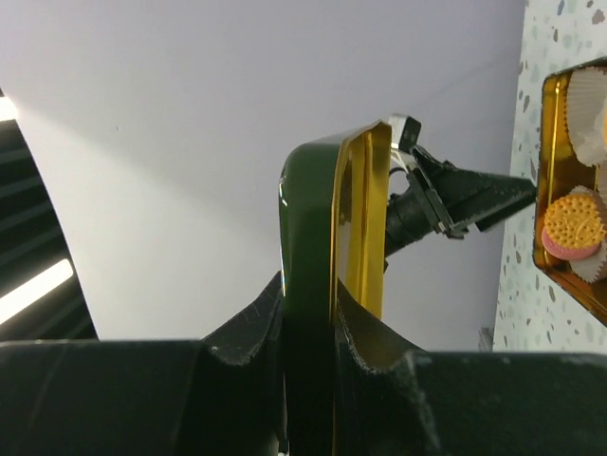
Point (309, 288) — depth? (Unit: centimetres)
9.9
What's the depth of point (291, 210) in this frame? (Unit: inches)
3.9
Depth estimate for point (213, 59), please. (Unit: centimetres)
61.9
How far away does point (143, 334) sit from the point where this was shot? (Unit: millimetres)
918
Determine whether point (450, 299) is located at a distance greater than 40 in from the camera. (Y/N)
N
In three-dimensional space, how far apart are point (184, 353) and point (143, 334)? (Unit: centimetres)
100.0
